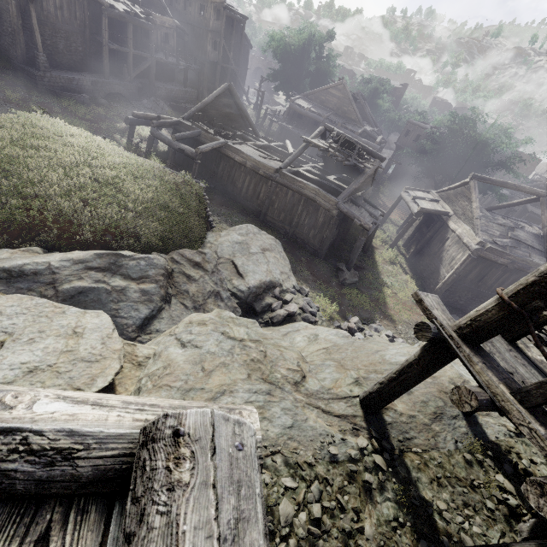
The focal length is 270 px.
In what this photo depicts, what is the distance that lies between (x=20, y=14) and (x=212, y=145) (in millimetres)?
16826

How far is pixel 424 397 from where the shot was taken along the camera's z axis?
20.0 ft

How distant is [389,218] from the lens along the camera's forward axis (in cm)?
3003

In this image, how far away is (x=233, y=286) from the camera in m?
12.0

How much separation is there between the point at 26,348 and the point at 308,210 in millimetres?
15457

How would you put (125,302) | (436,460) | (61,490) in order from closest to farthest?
(61,490), (436,460), (125,302)

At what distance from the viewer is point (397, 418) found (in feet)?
18.2

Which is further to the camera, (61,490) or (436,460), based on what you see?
(436,460)

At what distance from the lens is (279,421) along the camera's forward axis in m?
4.89

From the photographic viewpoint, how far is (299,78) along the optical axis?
41000 mm

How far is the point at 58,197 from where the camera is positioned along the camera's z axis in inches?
353

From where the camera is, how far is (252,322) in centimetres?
732

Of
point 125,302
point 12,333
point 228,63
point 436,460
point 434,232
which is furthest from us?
point 228,63

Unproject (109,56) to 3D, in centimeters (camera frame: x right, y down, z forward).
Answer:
(-1518, -2009, 2536)

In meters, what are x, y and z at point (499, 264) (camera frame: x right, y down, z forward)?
(14.34, -0.57, 17.34)

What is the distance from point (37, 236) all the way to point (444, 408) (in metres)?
11.8

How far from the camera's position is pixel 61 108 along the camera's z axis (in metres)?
20.4

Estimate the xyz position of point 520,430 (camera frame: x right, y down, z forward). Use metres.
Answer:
(2.63, 1.67, 2.91)

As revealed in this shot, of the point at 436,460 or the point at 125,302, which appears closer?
the point at 436,460

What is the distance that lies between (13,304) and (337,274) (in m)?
14.9

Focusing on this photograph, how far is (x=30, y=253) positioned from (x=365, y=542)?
1002 cm

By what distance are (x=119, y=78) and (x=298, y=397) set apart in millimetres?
33163

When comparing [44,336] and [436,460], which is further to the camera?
[436,460]
